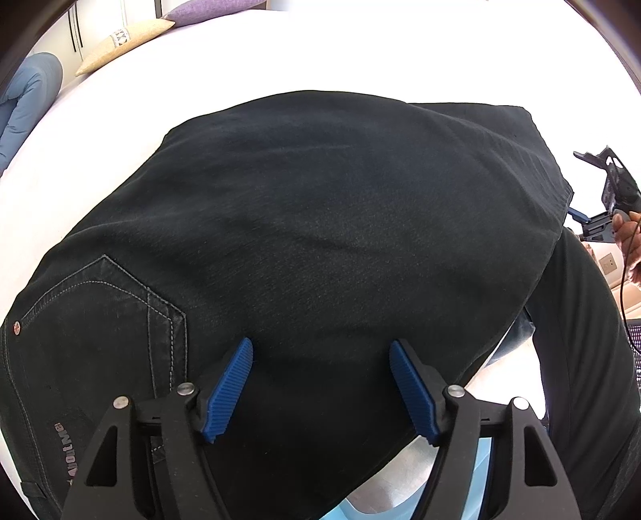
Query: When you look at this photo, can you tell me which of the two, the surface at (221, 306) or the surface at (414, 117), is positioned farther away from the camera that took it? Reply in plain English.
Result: Looks like the surface at (414, 117).
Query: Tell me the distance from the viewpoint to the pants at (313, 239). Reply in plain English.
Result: Its depth is about 13.1 cm.
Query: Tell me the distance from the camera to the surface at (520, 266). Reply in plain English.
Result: About 13.5 cm.
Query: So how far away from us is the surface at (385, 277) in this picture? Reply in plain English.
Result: Its depth is about 12.9 cm.
